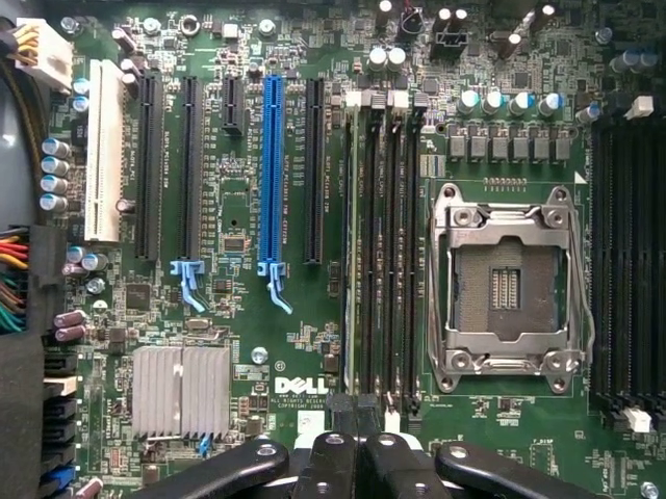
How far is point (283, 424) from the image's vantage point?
20.3 centimetres

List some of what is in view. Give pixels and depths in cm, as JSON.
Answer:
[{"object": "finned heatsink", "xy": [179, 390], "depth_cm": 19.5}, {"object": "ram", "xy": [351, 251], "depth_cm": 19.9}]

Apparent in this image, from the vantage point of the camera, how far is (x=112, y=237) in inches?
7.74

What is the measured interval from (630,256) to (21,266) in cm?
28.5

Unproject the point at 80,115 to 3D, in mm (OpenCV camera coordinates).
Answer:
(-127, -70, 204)

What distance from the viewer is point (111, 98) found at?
19.6cm

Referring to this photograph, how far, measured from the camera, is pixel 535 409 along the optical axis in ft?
0.665

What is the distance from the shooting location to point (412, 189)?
203 mm

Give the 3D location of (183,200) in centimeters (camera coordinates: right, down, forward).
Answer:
(-7.1, -2.6, 19.6)

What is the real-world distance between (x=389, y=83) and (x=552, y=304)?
0.448 feet

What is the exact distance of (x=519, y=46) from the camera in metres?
0.206

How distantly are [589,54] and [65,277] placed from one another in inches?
11.27

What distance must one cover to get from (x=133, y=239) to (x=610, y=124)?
0.786 feet

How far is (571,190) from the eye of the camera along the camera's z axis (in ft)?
0.672

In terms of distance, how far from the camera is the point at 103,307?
0.203 meters
